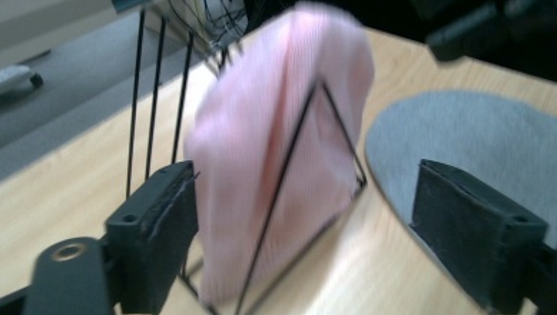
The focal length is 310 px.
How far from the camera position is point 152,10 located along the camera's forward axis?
5.554 feet

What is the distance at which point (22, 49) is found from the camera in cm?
105.2

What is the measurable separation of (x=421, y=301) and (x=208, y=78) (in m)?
0.391

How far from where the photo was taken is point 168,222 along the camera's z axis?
75mm

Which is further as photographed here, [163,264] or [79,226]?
[79,226]

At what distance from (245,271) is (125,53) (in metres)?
1.783

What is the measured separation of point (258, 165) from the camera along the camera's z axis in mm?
162

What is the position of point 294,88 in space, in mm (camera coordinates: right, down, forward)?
(8, -34, 153)

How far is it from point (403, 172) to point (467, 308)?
0.440 feet

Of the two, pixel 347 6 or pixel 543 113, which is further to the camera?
pixel 347 6

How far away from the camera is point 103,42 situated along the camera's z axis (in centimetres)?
177.2

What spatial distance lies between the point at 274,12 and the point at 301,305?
1.376m

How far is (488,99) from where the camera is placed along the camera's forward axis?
393mm

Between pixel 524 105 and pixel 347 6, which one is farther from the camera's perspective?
pixel 347 6

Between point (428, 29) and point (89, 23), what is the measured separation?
1298 millimetres

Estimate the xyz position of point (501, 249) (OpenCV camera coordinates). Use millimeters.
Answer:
(50, 21, 70)

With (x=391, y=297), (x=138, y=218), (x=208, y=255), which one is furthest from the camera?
(x=391, y=297)

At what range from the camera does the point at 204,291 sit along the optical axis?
9.12 inches

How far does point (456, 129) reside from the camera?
36.4 cm

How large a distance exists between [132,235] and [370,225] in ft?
0.861

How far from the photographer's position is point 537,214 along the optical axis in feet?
0.948

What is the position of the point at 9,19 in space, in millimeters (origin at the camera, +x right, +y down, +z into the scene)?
(-875, -449, 993)

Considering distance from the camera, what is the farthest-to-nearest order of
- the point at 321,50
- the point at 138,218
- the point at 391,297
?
the point at 391,297 > the point at 321,50 > the point at 138,218
